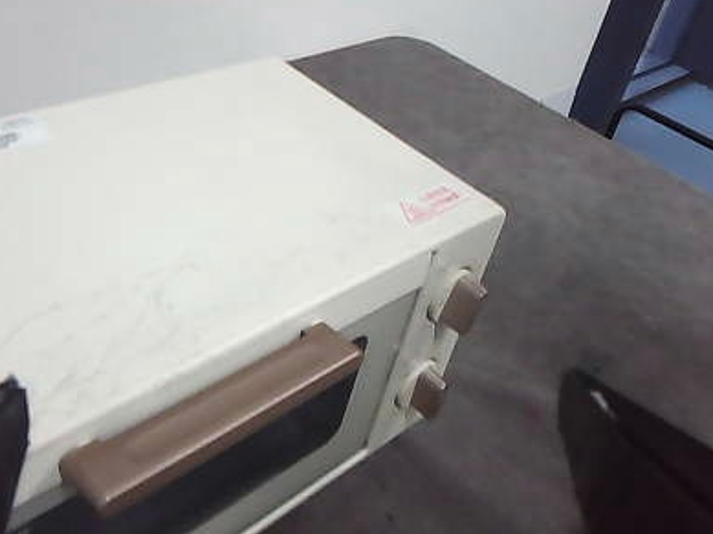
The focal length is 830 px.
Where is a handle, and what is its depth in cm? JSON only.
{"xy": [211, 421], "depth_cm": 32.5}
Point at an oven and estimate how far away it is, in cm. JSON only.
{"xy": [65, 255], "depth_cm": 37.4}
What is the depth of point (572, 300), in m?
0.76
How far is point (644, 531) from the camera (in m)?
0.10
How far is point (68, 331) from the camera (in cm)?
33.7
